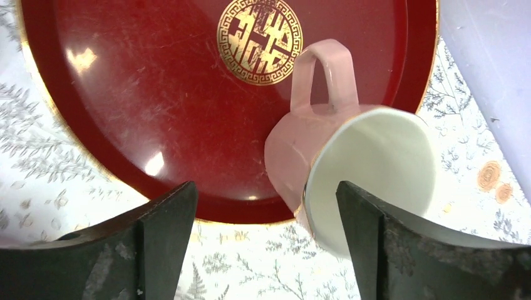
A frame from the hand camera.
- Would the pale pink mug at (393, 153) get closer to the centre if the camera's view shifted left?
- no
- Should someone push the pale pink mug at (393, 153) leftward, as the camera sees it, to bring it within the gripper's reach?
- yes
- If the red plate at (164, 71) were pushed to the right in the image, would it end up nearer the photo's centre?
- yes
